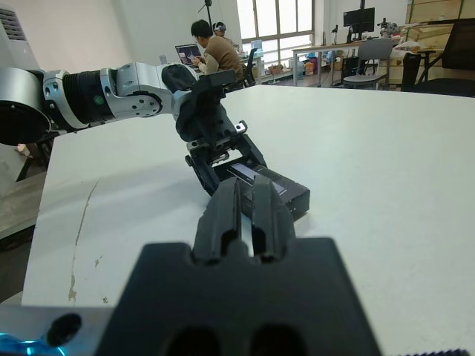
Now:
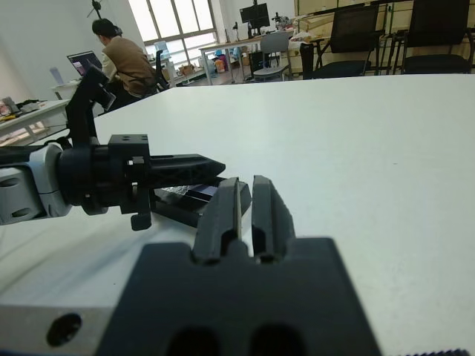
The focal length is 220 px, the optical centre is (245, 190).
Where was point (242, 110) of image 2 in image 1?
[321, 114]
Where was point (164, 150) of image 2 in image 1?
hidden
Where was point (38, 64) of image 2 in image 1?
[151, 51]
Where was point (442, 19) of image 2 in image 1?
out of view
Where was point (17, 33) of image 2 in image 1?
[139, 19]
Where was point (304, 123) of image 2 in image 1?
[389, 138]
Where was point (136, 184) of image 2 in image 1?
moved
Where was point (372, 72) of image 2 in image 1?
out of view
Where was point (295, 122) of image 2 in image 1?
[378, 135]
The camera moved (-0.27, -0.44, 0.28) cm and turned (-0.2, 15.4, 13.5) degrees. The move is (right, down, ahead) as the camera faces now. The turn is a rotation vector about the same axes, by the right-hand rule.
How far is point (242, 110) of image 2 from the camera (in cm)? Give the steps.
In image 1: (321, 114)
Lens distortion: small
With the camera's turn undone = (321, 114) rotated by (0.2, -15.4, -13.5) degrees = (241, 108)
Disparity in y = 108 - 110 = -2 px, too small to triangulate
Estimated depth ~ 56.5 cm
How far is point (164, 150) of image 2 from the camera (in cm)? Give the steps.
In image 1: hidden, so can't triangulate
Estimated depth ~ 42.0 cm
